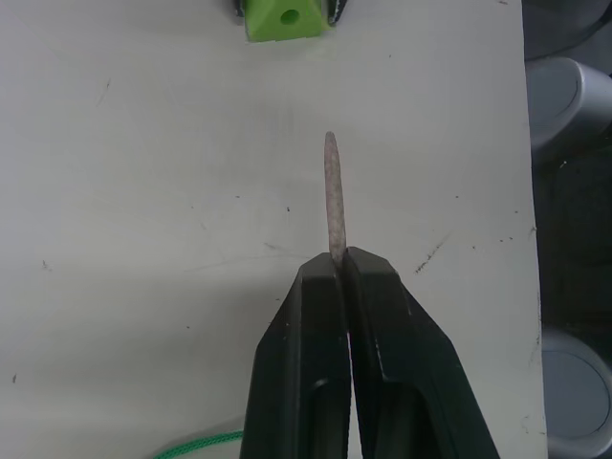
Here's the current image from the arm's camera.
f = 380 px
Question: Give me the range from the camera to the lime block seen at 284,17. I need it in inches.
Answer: 6

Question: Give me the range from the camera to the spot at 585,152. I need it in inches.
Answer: 12

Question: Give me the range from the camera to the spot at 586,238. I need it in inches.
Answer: 11

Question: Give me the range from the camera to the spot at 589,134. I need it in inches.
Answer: 12

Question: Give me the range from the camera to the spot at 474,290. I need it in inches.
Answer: 5

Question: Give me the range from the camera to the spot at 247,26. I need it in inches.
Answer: 6

